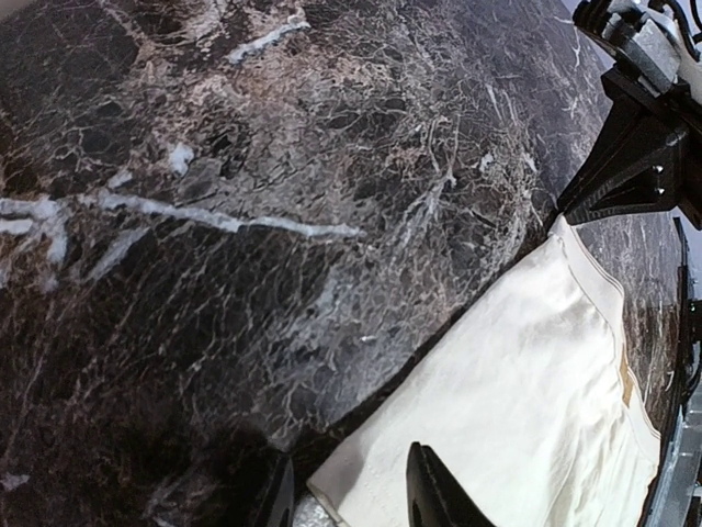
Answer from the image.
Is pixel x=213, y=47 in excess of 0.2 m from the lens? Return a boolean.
False
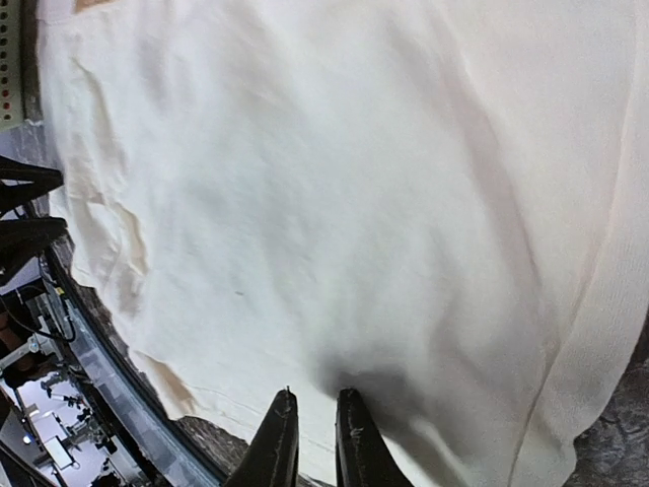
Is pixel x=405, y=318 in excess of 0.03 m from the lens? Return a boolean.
True
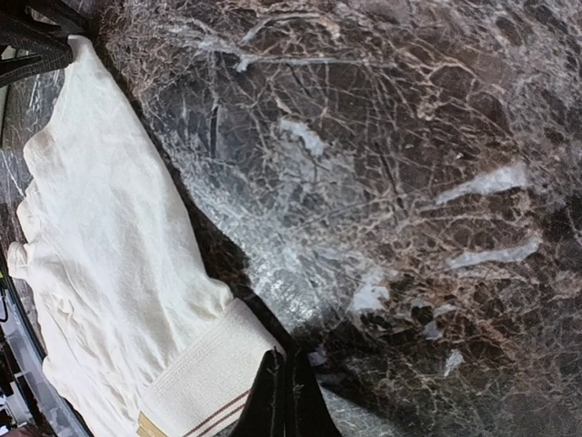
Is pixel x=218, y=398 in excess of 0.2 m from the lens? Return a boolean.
False
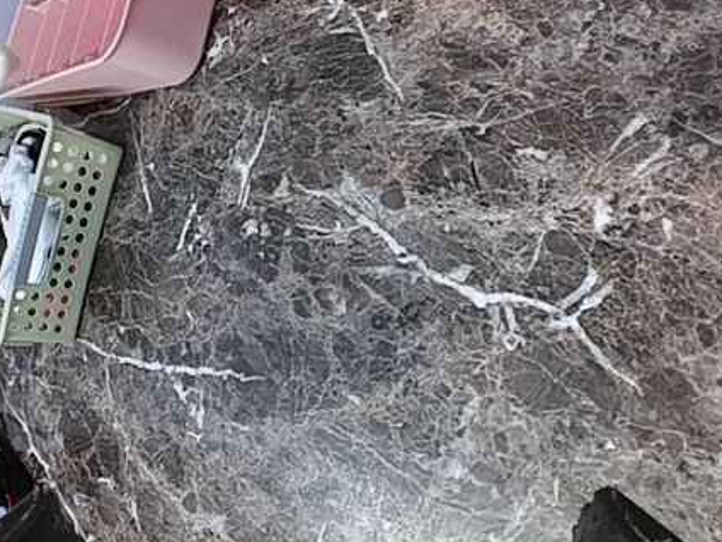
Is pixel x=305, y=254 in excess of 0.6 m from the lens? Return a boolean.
False
